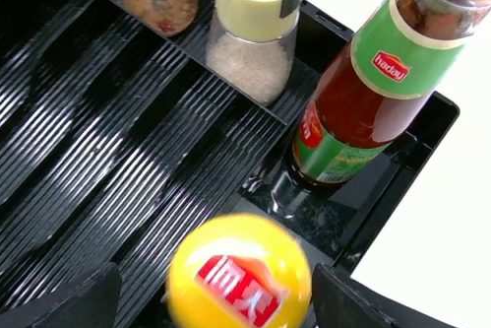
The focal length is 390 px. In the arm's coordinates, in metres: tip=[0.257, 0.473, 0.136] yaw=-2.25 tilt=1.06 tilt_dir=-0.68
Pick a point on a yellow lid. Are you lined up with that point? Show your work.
Yellow lid: pixel (240, 274)
Going straight down, the gripper lands at: (214, 272)
Offset right in the picture ≈ 0.007 m
Offset up in the picture ≈ -0.005 m
Picture right, in the arm's axes = (cos(yaw), sin(yaw)) = (cos(-2.25), sin(-2.25)) = (-0.628, -0.778)
Picture up, in the arm's axes = (-sin(yaw), cos(yaw)) = (0.778, -0.628)
Move = offset right · picture right + offset up · picture up = 0.007 · (-0.628, -0.778) + (-0.005) · (0.778, -0.628) = (-0.008, -0.002) m
New position = tip + move = (0.257, 0.473) + (-0.008, -0.002) = (0.249, 0.471) m
Length of the move = √((-0.008)² + (-0.002)²) = 0.008 m
Lined up (within 0.02 m)? 0.008 < 0.02, so yes
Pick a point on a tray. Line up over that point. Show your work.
Tray: pixel (81, 140)
Going straight down, the gripper lands at: (214, 272)
Offset right in the picture ≈ -0.096 m
Offset up in the picture ≈ 0.101 m
Picture right, in the arm's axes = (cos(yaw), sin(yaw)) = (cos(-2.25), sin(-2.25)) = (-0.628, -0.778)
Picture up, in the arm's axes = (-sin(yaw), cos(yaw)) = (0.778, -0.628)
Move = offset right · picture right + offset up · picture up = -0.096 · (-0.628, -0.778) + 0.101 · (0.778, -0.628) = (0.139, 0.011) m
New position = tip + move = (0.257, 0.473) + (0.139, 0.011) = (0.396, 0.484) m
Length of the move = √(0.139² + 0.011²) = 0.139 m
Lined up before the move (within 0.02 m)? 0.139 ≥ 0.02, so no
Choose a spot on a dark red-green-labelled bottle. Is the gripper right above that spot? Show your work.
Dark red-green-labelled bottle: pixel (371, 92)
Going straight down, the gripper lands at: (214, 272)
Offset right in the picture ≈ 0.069 m
Offset up in the picture ≈ 0.077 m
Picture right, in the arm's axes = (cos(yaw), sin(yaw)) = (cos(-2.25), sin(-2.25)) = (-0.628, -0.778)
Picture up, in the arm's axes = (-sin(yaw), cos(yaw)) = (0.778, -0.628)
Move = offset right · picture right + offset up · picture up = 0.069 · (-0.628, -0.778) + 0.077 · (0.778, -0.628) = (0.017, -0.102) m
New position = tip + move = (0.257, 0.473) + (0.017, -0.102) = (0.274, 0.371) m
Length of the move = √(0.017² + (-0.102)²) = 0.103 m
Lined up (within 0.02 m)? 0.103 ≥ 0.02, so no
